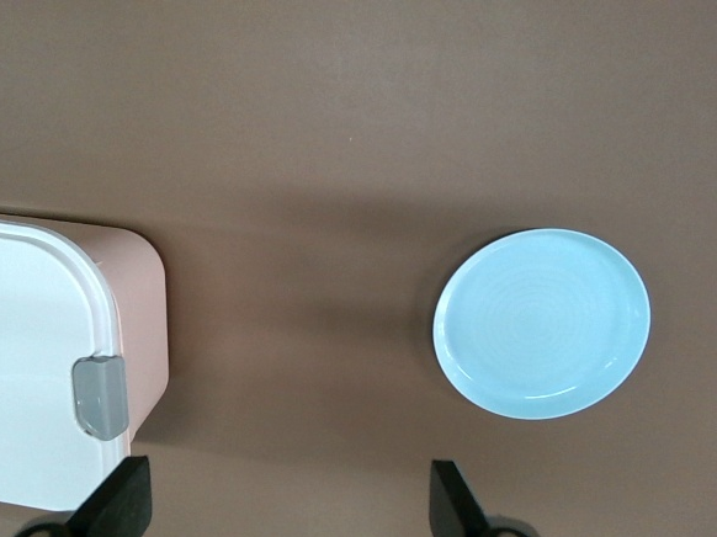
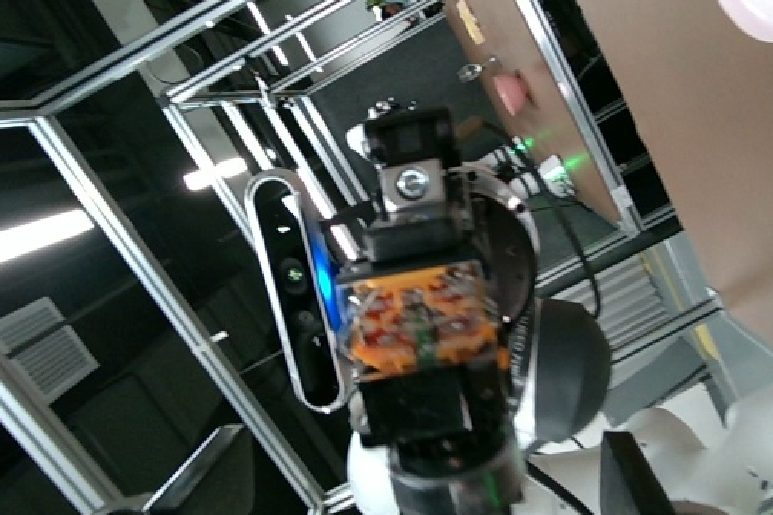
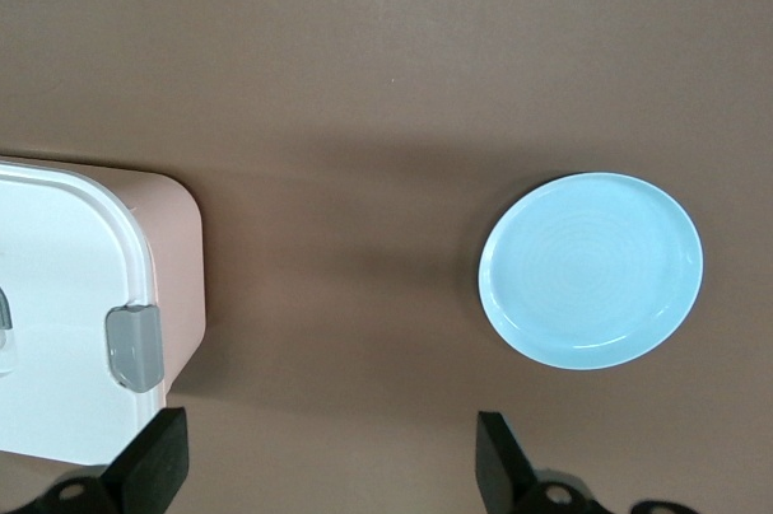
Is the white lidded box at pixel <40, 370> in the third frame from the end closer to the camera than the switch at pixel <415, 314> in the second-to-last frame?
No
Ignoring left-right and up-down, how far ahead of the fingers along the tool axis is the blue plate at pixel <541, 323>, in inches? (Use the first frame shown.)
10.9 inches
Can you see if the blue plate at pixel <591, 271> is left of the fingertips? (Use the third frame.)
No
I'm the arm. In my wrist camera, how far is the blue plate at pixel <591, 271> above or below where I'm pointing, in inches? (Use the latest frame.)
Up by 0.1 inches
